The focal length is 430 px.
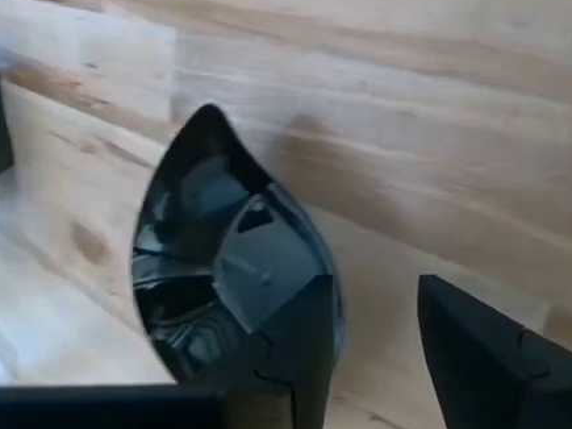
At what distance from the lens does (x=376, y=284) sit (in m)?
0.121

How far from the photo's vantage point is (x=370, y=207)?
11.9cm

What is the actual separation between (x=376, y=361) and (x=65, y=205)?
0.617ft

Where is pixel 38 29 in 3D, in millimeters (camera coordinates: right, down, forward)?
(-120, -91, 226)

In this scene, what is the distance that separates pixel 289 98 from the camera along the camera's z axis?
0.431ft

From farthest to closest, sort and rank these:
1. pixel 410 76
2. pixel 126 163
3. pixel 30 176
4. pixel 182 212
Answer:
pixel 30 176, pixel 126 163, pixel 182 212, pixel 410 76

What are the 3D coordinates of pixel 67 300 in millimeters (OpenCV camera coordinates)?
(-122, 49, 257)

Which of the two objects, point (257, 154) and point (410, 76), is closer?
point (410, 76)

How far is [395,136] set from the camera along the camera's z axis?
0.110 meters

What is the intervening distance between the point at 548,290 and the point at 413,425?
0.058m

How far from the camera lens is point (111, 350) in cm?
23.4

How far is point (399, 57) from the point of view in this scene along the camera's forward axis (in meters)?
0.106

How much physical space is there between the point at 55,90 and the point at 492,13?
0.683 ft

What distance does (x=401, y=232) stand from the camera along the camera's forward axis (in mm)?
114

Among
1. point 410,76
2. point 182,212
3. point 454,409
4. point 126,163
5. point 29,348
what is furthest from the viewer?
point 29,348

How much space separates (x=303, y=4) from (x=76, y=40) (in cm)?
12.9

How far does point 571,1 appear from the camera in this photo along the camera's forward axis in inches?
3.15

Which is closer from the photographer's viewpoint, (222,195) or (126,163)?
(222,195)

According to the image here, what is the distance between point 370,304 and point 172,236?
62 mm

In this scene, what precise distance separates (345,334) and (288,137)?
0.064 m

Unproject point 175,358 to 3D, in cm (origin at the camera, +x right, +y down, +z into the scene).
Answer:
(-3.4, 4.5, 13.8)

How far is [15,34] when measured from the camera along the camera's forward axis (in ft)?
0.801

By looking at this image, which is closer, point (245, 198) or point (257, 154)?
point (245, 198)
